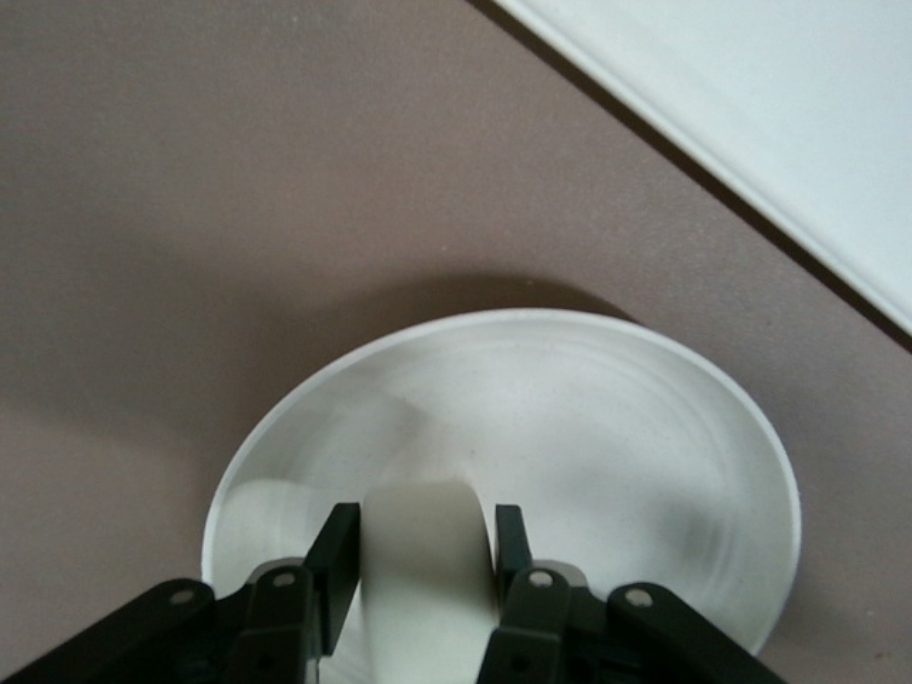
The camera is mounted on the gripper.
[request] sideways offset the plate located at (x=644, y=469) vs gripper
Reply in plain English.
[reply] Looks like 7.3 cm to the right.
[request] From the hand camera, give the plate located at (x=644, y=469)'s vertical offset from the gripper centerline. Reply in plain English.
[reply] 1.9 cm up in the wrist view.
[request] I need the approach-axis distance from the fingertips to the plate located at (x=644, y=469). Reply in plain English.
[reply] Estimated 2.5 cm.
